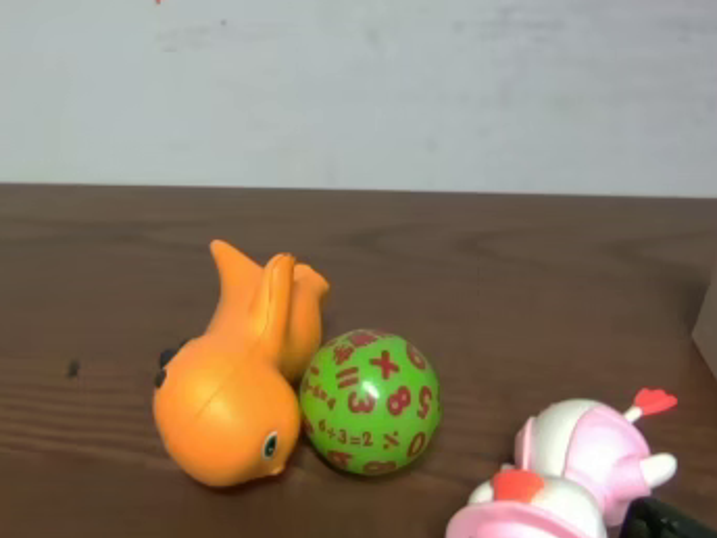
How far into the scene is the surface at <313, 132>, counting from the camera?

around 61.4 centimetres

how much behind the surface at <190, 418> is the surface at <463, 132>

around 32.2 centimetres

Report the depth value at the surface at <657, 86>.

around 58.1 centimetres

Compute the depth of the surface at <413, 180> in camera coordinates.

around 63.2 centimetres

